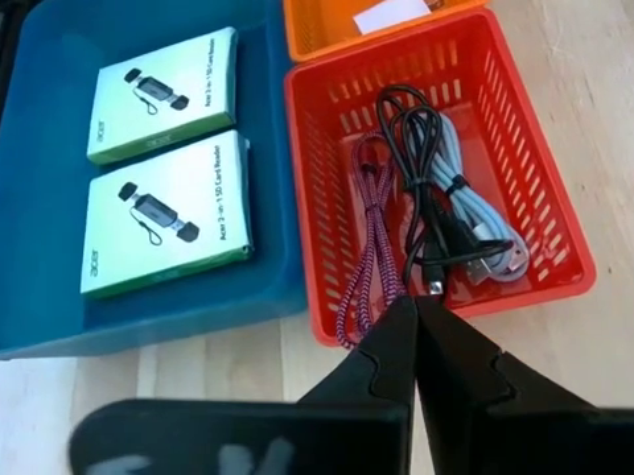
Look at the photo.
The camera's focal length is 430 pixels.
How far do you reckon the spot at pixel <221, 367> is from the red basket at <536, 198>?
0.187 m.

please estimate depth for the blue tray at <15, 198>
0.272 m.

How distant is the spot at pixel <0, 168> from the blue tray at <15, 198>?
0.019 m.

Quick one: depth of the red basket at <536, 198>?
0.183 m.

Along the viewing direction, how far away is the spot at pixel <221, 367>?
0.245 m.

